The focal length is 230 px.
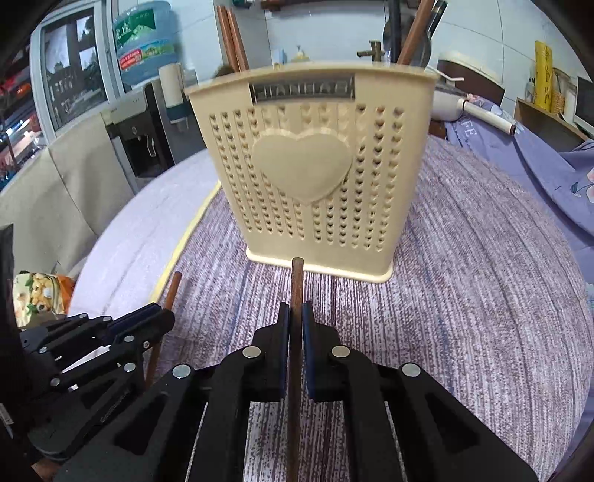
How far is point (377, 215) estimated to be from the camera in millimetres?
135

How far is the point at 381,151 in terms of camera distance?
10.3cm

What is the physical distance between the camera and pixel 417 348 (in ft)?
0.437

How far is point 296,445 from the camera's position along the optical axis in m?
0.083

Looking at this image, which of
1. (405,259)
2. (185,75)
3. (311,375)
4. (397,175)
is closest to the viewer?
(311,375)

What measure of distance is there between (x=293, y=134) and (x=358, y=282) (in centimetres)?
12.4

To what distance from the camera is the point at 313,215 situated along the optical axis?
0.151m

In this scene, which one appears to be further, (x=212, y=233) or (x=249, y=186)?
(x=212, y=233)

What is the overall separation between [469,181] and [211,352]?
1.339 feet

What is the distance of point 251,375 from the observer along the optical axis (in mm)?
69

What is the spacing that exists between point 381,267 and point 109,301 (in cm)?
28.0

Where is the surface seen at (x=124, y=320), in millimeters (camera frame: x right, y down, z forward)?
(-124, 50, 123)

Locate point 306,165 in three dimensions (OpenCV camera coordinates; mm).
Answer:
(5, -47, 121)

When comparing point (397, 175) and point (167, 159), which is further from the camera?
point (167, 159)

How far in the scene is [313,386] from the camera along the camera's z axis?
63mm

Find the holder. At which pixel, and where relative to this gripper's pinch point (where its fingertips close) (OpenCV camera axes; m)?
[308,170], offset (0.006, -0.081, -0.006)

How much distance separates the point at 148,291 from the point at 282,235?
0.495 feet

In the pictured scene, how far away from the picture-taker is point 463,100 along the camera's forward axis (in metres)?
0.432
